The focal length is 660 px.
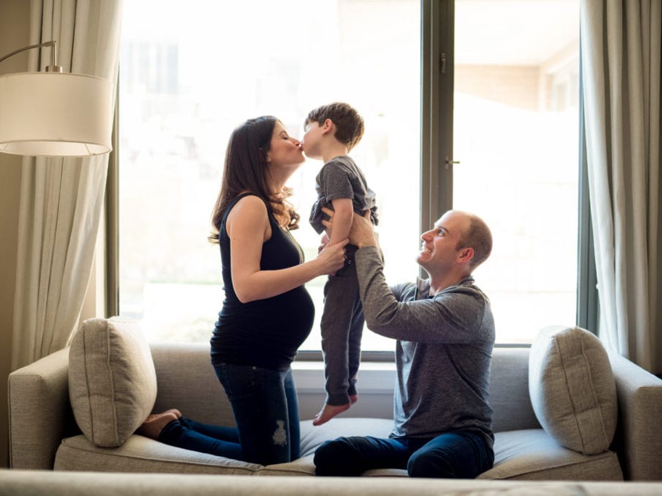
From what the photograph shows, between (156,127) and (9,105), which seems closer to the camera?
(9,105)

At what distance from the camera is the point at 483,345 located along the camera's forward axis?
2.24 meters

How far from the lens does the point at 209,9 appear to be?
3220mm

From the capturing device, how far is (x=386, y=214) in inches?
127

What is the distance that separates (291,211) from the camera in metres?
2.46

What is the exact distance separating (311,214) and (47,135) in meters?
0.88

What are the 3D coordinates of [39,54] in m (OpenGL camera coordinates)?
(-1.27, 0.85, -2.91)

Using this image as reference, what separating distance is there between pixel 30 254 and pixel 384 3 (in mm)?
1996

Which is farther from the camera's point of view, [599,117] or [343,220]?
[599,117]

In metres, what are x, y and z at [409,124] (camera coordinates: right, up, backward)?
(0.38, 0.60, -3.19)

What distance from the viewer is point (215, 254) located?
3253 millimetres

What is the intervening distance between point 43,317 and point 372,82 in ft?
6.03

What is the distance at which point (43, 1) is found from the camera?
2.90 metres

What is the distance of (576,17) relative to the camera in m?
3.16

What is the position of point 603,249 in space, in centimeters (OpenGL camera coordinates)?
(119, -1, -287)

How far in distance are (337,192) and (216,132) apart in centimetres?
127

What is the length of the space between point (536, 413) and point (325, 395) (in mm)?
966

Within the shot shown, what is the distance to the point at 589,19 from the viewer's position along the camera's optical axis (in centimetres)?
287

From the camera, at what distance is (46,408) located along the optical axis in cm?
232

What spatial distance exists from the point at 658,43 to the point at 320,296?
191 centimetres

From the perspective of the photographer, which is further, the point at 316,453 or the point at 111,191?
the point at 111,191
